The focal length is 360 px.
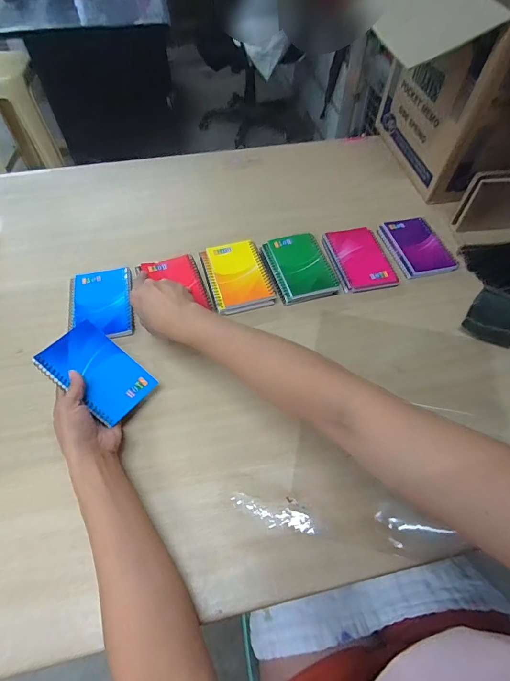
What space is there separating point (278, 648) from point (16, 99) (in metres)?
2.435

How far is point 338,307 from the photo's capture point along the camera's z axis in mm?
582

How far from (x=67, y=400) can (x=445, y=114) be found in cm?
75.7

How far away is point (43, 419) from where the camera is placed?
18.48 inches

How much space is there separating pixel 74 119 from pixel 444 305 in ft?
7.957

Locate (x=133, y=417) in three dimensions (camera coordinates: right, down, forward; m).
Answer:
(-0.157, 0.099, 0.471)

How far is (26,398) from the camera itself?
48.3 centimetres

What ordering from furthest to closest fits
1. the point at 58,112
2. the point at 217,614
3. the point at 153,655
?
the point at 58,112 > the point at 217,614 > the point at 153,655

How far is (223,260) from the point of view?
0.610 m

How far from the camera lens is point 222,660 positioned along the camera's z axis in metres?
1.017

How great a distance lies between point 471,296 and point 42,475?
0.669 m

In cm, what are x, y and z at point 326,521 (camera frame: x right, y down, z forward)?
(8.0, 20.5, 41.2)

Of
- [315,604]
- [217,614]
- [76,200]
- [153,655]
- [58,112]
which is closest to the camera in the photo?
[153,655]

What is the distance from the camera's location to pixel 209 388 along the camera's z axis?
49.3 cm

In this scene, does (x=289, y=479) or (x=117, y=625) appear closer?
(x=117, y=625)

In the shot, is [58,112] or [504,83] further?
[58,112]

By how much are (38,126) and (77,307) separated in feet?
6.366

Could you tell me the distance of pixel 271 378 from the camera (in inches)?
13.77

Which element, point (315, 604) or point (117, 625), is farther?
point (315, 604)

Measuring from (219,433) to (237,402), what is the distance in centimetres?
4.6

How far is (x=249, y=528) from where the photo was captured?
406 mm

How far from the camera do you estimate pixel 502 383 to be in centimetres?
51.6

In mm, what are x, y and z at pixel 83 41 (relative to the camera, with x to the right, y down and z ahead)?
(-916, -1588, 1938)
